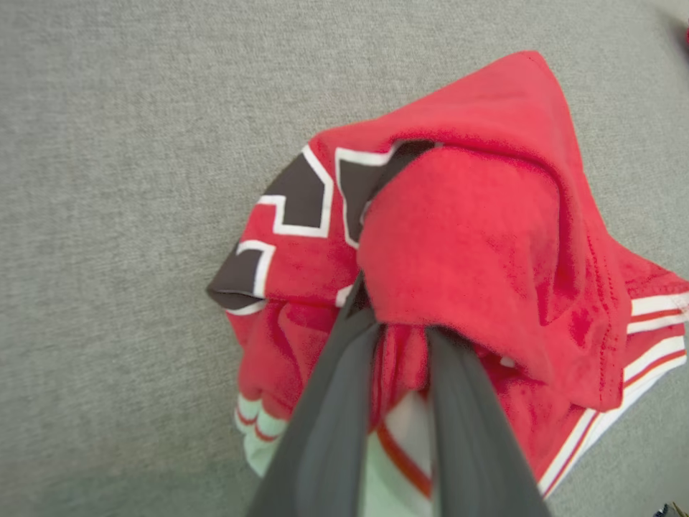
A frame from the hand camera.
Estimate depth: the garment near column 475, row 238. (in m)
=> ~0.078 metres
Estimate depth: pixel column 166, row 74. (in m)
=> ~0.143 metres
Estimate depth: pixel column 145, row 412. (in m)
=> ~0.118 metres
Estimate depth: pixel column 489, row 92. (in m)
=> ~0.127 metres
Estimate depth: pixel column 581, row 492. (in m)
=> ~0.159 metres
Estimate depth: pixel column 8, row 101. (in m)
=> ~0.127 metres
